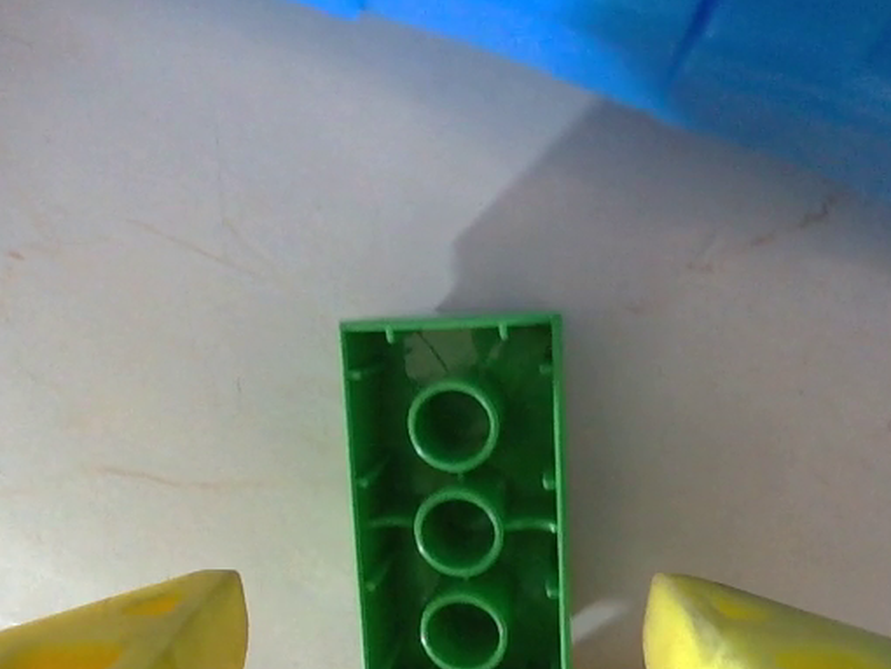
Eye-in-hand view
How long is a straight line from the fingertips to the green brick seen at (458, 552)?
15 mm
